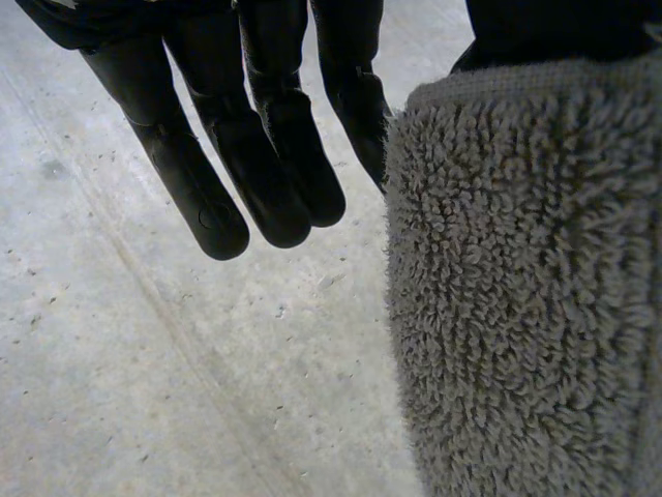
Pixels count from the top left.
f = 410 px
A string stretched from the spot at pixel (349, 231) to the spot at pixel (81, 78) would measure 692 millimetres.
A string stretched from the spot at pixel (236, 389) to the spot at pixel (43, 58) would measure 844 millimetres.
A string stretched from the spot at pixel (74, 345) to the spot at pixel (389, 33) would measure 1130 millimetres.
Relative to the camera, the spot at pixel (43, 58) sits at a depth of 895 millimetres.
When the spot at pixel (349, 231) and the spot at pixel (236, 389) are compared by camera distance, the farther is the spot at pixel (349, 231).
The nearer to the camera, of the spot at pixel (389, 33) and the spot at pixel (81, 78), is the spot at pixel (81, 78).
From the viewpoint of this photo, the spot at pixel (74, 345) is 650 millimetres away.
